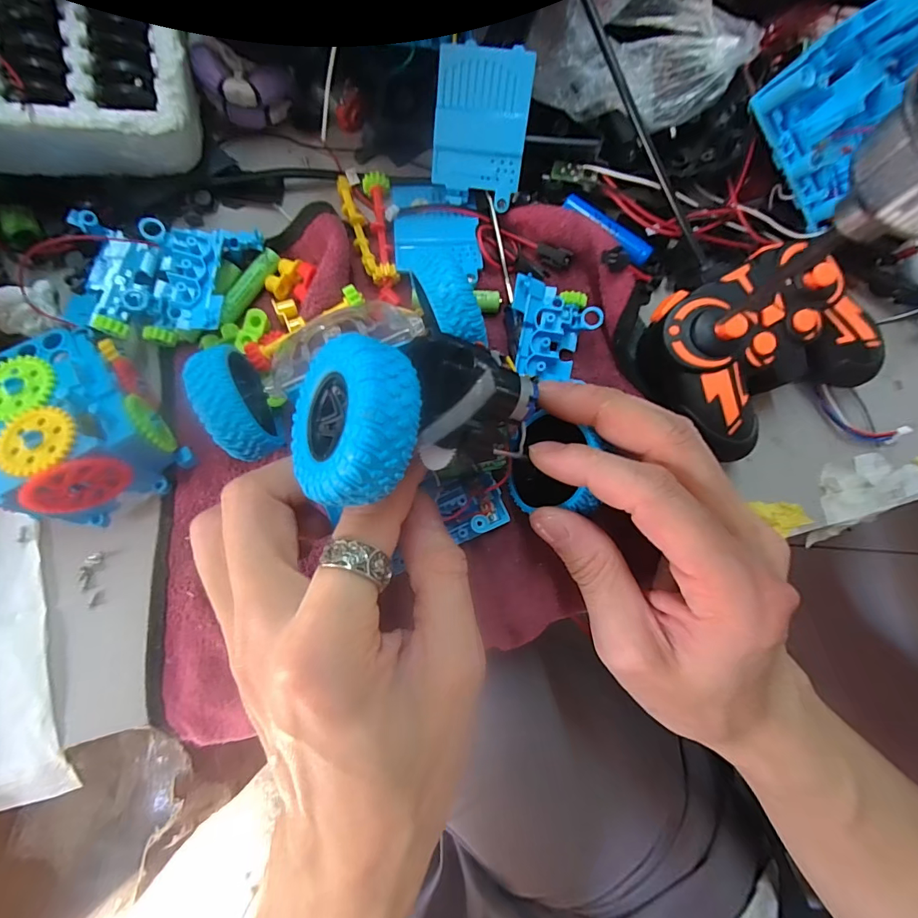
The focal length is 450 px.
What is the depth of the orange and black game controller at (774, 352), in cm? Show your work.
Edge pixels: (647, 395), (844, 274)
Actual size: about 10.5 cm
Size in pixels = sqrt((844 - 647)^2 + (395 - 274)^2) = 231 px
Distance from the camera = focal length * actual size / size in pixels = 450 * 10.5 / 231 = 20.5 cm
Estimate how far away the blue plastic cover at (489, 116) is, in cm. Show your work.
Edge pixels: (516, 47), (499, 212)
Actual size: about 7.8 cm
Size in pixels = sqrt((516 - 499)^2 + (212 - 47)^2) = 166 px
Distance from the camera = focal length * actual size / size in pixels = 450 * 7.8 / 166 = 21.1 cm
